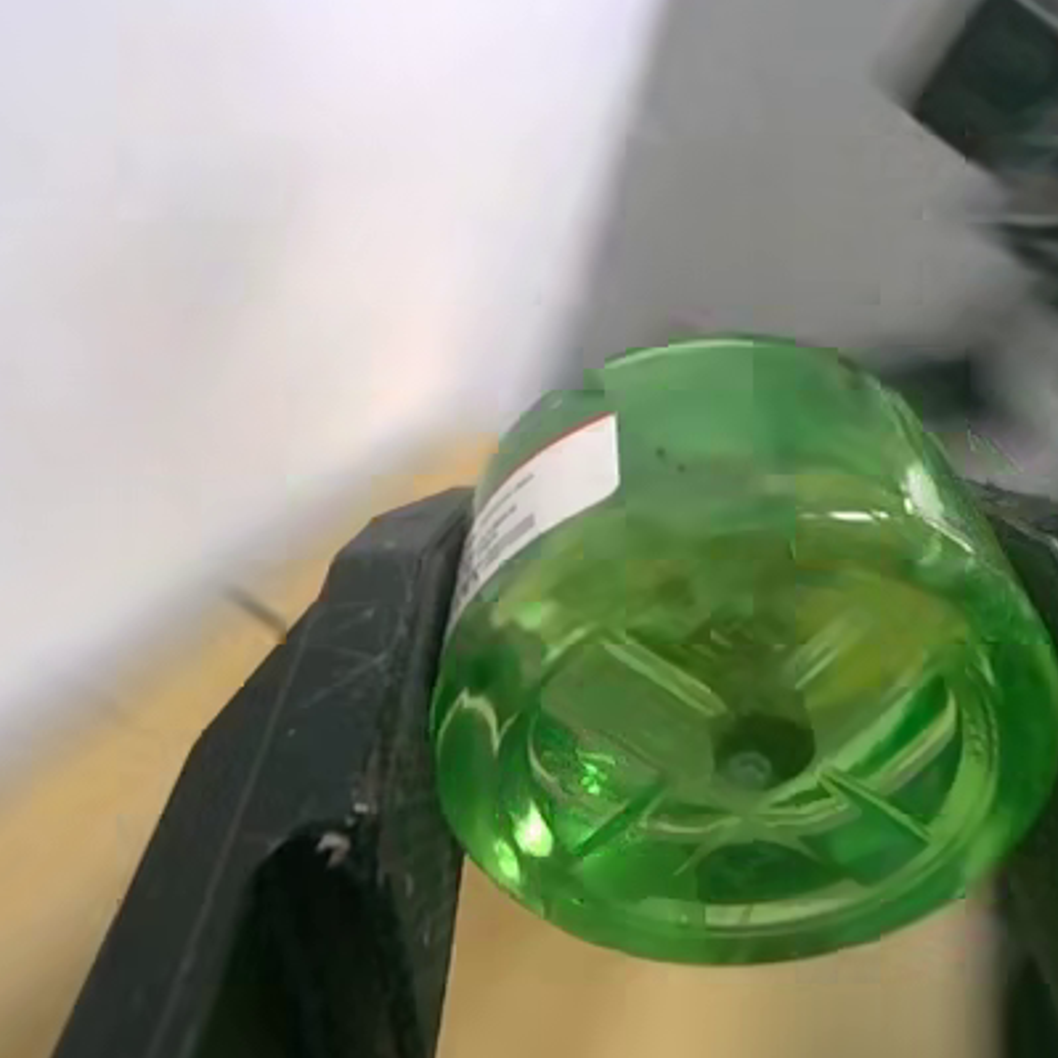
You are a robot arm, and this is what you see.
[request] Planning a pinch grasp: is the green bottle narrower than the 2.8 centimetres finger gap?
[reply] no
